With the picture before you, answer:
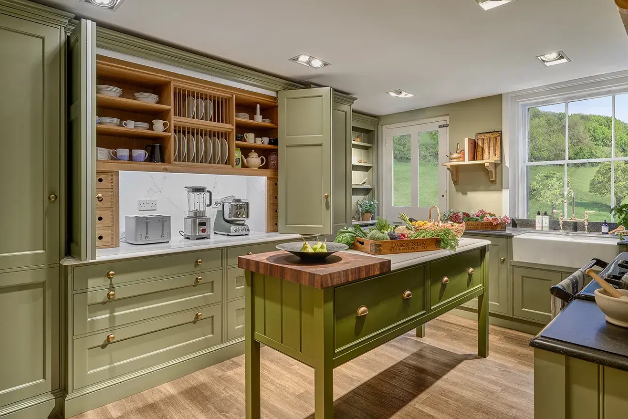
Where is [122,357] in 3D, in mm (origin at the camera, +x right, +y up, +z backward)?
(-1268, -984, -2457)

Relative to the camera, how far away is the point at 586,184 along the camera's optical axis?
154 inches

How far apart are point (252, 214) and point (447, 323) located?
2.30 metres

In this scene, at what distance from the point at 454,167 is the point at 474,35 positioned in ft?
7.12

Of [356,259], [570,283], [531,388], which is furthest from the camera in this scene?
[531,388]

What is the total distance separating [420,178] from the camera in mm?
5208

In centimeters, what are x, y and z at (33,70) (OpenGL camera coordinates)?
(-165, 82, -220)

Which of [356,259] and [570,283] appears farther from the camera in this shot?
[356,259]

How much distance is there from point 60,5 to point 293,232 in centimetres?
245

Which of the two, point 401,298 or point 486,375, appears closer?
point 401,298

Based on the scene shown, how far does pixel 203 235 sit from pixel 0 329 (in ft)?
4.66

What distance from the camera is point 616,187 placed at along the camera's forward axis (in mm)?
3718

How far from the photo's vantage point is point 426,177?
515 cm

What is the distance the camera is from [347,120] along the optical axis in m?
4.40

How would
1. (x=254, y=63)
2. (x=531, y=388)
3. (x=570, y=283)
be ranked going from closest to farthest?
1. (x=570, y=283)
2. (x=531, y=388)
3. (x=254, y=63)

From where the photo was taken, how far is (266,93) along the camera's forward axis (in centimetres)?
369

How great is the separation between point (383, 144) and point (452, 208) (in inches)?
56.2

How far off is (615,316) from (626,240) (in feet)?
8.61

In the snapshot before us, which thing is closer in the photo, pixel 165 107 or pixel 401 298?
pixel 401 298

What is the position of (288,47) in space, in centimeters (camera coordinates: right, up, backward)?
(-20, 129, -299)

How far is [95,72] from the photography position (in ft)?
7.29

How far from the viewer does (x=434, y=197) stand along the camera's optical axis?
5042mm

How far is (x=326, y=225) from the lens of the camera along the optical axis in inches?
144
